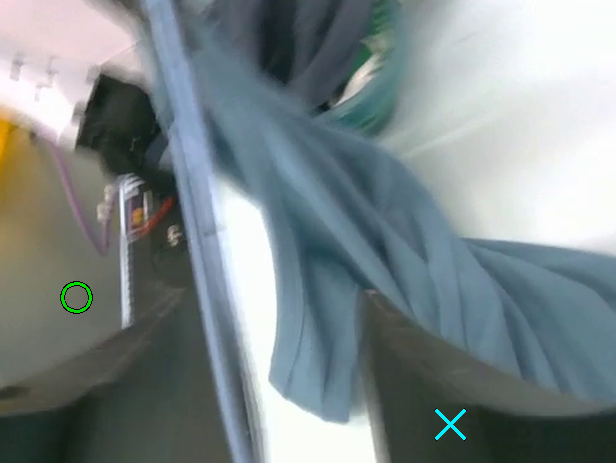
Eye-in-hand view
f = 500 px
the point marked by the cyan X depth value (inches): 2.8
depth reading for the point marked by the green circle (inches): 22.6
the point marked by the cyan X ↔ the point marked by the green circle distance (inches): 23.1
